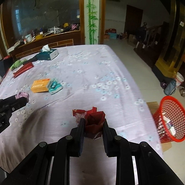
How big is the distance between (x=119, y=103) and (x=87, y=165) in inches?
8.58

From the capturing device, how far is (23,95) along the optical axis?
0.439 ft

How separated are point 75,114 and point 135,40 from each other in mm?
3698

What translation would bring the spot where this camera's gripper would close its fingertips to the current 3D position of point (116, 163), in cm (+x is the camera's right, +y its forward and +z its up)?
(6.0, 3.4, -13.5)

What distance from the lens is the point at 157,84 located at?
1509 millimetres

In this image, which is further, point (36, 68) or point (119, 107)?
point (36, 68)

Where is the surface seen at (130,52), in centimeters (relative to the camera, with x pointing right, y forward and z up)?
(122.0, 246.3, 130.6)

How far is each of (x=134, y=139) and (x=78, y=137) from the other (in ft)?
0.681

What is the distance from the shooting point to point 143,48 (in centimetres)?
249.3

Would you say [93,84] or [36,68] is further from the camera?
[36,68]

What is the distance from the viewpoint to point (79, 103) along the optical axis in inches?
11.47

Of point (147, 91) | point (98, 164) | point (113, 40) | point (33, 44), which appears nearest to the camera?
point (98, 164)

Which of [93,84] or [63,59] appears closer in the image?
[93,84]

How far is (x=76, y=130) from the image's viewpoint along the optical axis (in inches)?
3.37

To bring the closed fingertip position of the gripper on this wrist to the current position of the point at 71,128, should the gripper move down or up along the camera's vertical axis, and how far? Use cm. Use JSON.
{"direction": "down", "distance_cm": 6.0}

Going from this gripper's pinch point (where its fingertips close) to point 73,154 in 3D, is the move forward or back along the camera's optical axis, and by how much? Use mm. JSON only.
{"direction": "back", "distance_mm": 69}

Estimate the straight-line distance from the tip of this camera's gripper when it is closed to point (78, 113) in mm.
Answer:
30

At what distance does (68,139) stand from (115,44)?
3553 mm

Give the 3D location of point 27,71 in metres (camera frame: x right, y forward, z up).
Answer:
(-0.432, 0.454, 0.151)

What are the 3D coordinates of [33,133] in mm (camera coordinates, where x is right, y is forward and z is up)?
(-192, 211, -128)

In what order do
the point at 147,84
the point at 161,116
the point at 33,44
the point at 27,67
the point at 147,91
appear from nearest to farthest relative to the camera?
1. the point at 161,116
2. the point at 27,67
3. the point at 33,44
4. the point at 147,91
5. the point at 147,84

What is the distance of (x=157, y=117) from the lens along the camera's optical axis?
10.24 inches

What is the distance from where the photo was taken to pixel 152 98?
49.40 inches

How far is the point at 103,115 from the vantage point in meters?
0.110

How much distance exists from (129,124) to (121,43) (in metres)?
3.706

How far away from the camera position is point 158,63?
1.527m

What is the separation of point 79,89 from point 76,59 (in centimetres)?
26.9
